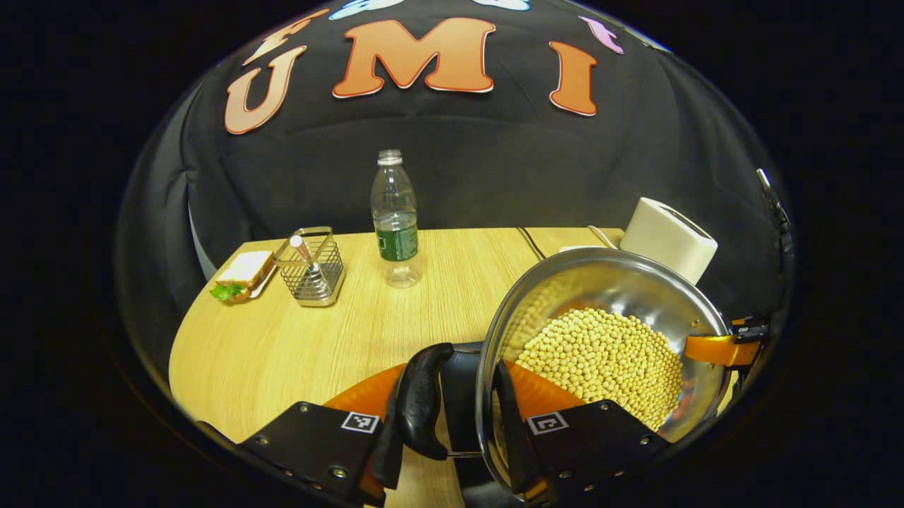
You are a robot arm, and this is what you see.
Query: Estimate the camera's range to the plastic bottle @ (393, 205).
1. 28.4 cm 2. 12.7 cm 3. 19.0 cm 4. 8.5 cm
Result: 1
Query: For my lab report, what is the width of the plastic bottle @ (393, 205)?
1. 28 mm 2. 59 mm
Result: 2
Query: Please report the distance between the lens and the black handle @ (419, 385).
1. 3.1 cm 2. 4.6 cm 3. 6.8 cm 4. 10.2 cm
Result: 4
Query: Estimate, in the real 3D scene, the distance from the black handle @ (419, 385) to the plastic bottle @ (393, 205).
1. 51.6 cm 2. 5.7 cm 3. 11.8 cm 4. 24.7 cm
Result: 4
